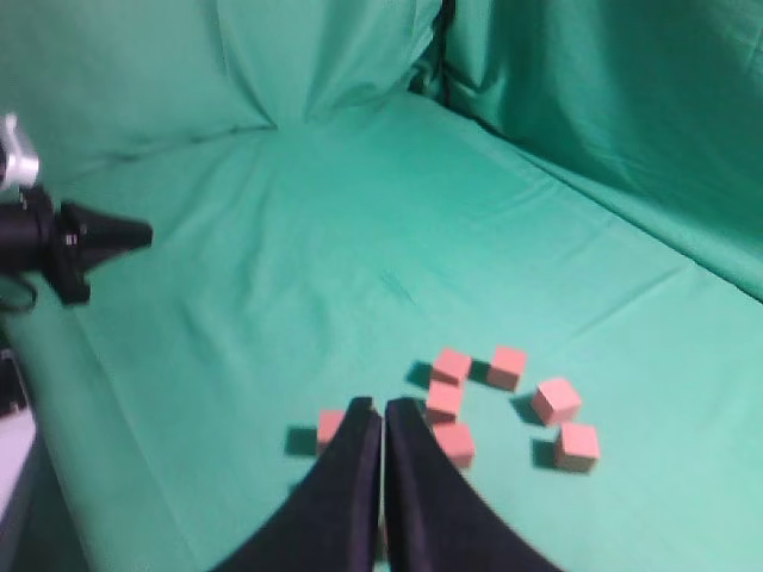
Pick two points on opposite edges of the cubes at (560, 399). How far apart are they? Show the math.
Real span ≈ 4.3 cm
Edge pixels: (533, 409), (577, 394)
Span in pixels = √((577 - 533)² + (409 - 394)²) = 46 px
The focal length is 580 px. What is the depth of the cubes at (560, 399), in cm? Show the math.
Distance from the camera = focal length × real span / span in pixels = 580 × 4.3 / 46 = 54.2 cm
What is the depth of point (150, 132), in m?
0.873
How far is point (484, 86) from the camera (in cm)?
100.2
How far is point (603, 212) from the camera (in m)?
0.825
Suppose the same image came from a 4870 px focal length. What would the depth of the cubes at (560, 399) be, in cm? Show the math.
Distance from the camera = focal length × real span / span in pixels = 4870 × 4.3 / 46 = 455.2 cm
